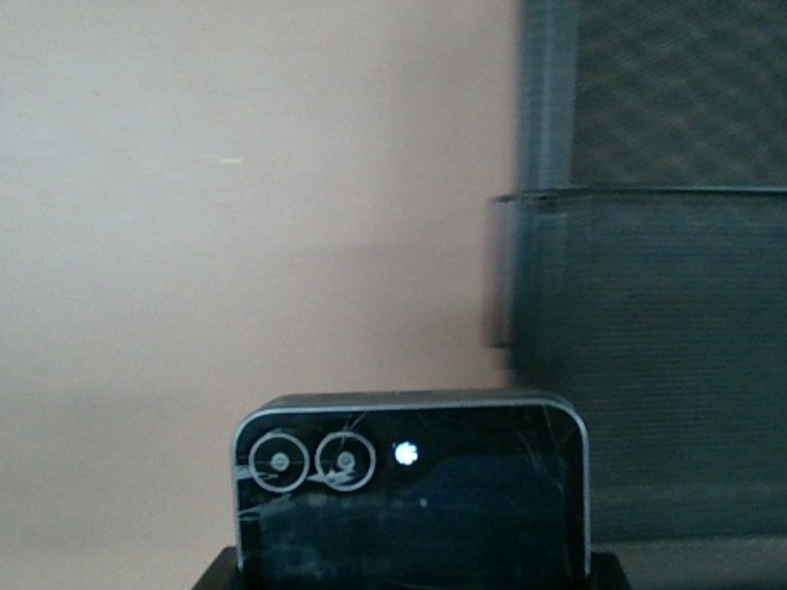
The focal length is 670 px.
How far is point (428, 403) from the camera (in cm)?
13.8
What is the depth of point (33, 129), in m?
0.369
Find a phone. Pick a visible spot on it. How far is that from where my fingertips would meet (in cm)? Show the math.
Where the fingertips would meet: pixel (425, 578), depth ≈ 16.4 cm
Phone: pixel (414, 523), depth ≈ 14.0 cm
Forward = object depth − fingertip depth = 14.0 − 16.4 = -2.4 cm
Right of the fingertips ≈ -0.1 cm
Down from the fingertips ≈ -2.0 cm
Distance = √(forward² + right² + down²) = √((-2.4)² + (-0.1)² + (-2.0)²) = 3.1 cm
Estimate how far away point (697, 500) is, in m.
0.442
